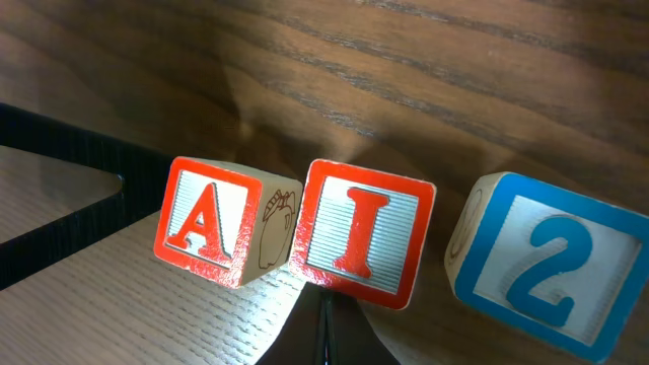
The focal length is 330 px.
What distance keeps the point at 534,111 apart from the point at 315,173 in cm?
6.4

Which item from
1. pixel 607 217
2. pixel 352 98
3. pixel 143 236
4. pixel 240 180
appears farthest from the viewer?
pixel 143 236

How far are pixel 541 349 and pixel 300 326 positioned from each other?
0.227ft

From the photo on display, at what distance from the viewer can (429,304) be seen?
9.7 centimetres

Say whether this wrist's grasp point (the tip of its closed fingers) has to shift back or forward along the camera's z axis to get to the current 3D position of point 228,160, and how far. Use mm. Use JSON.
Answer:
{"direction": "forward", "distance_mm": 24}

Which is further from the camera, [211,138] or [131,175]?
[211,138]

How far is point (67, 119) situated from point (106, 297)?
0.08 metres

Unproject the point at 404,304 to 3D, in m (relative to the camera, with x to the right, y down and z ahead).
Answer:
(0.018, 0.026, 0.070)

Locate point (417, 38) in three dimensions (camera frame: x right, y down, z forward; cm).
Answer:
(2.9, -4.4, 10.1)

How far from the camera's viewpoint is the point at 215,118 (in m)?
0.12

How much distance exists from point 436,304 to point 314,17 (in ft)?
0.33

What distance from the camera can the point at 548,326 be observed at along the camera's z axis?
6.4cm

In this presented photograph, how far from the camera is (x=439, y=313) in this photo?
3.80 inches

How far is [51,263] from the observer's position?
0.08 meters

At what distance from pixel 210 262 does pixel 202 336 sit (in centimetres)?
5.2

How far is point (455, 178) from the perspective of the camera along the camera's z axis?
9.6 cm

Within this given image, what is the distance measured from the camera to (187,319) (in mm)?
123

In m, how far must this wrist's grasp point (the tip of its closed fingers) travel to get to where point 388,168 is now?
0.04

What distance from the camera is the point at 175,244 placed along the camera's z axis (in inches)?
3.52

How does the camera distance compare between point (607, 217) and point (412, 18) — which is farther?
point (412, 18)

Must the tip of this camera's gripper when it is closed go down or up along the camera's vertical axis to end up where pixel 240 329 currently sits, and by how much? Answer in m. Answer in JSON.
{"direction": "down", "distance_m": 0.017}

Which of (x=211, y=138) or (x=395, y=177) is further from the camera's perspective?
(x=211, y=138)

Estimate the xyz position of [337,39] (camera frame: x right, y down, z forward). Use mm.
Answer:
(5, -47, 108)

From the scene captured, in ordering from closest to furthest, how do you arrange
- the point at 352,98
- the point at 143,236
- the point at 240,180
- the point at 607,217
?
the point at 607,217 → the point at 240,180 → the point at 352,98 → the point at 143,236

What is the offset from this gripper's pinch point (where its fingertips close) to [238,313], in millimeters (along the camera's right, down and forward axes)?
(-29, 12, 22)

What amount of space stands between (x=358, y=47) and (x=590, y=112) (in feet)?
0.22

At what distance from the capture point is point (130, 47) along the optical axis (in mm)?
135
